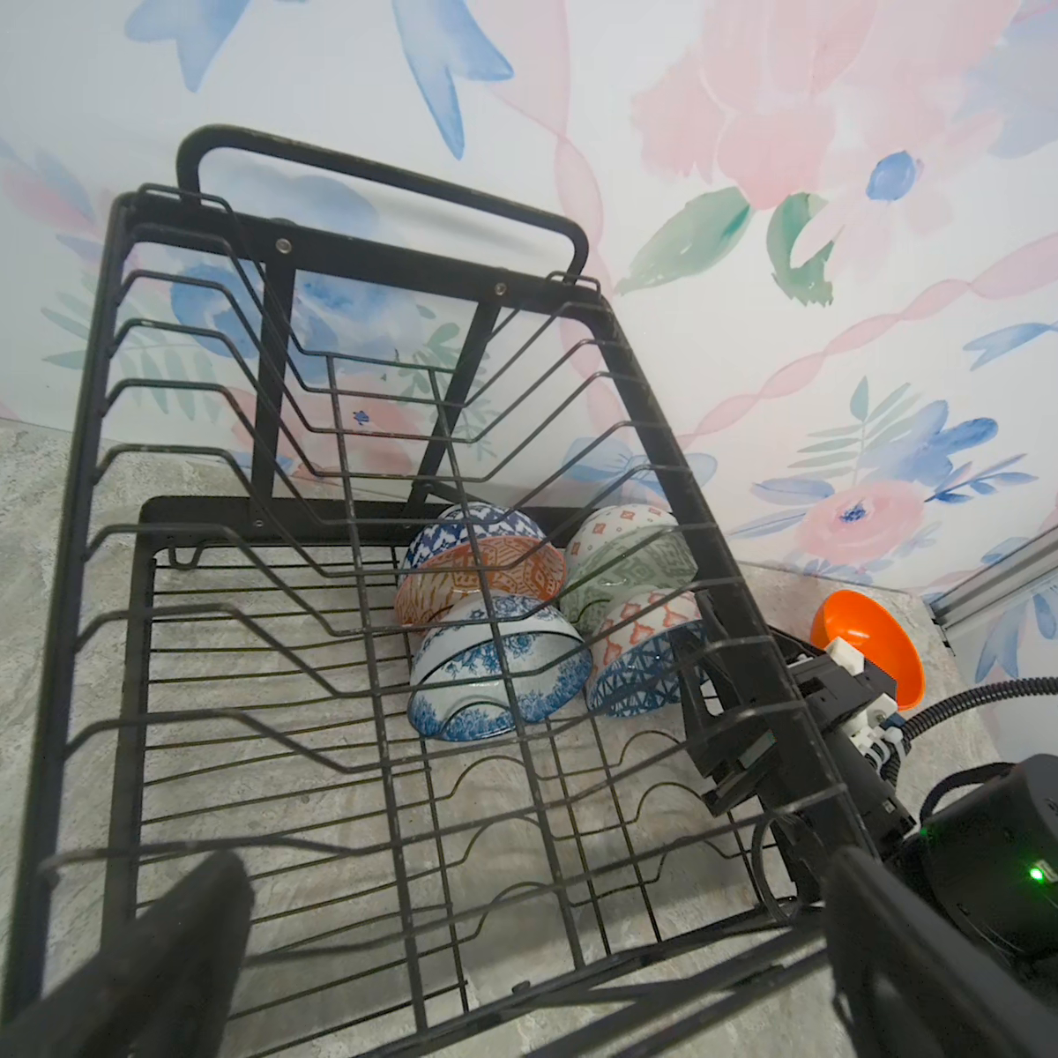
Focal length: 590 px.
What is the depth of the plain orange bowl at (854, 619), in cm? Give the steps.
Actual span ≈ 11.4 cm
Edges: (822, 606), (924, 682)
Span in the image = √((924 - 822)² + (682 - 606)²) = 127 px
Depth = focal length × actual span / span in the image = 590 × 11.4 / 127 = 53.0 cm
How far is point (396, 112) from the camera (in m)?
0.305
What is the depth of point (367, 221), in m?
0.345
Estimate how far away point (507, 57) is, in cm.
29.3
